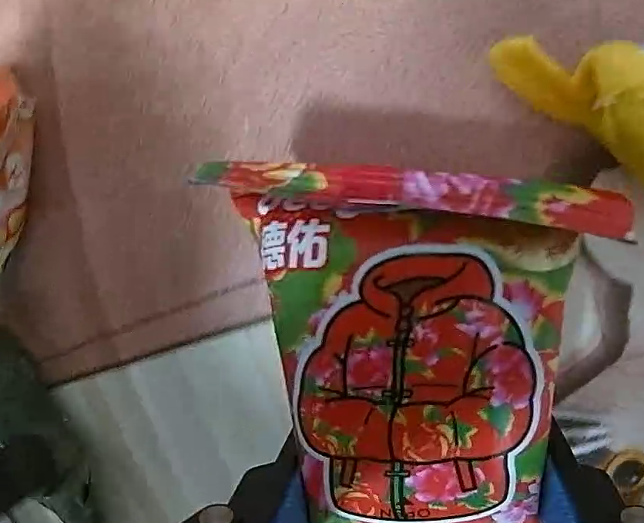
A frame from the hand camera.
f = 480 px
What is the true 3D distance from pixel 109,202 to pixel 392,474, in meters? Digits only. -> 0.118
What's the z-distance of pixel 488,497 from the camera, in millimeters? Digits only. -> 85
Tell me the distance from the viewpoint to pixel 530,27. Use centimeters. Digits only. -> 9.7
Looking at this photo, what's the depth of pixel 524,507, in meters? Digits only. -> 0.084
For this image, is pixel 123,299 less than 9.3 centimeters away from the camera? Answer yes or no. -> no
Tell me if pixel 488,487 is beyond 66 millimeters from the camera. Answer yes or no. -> yes
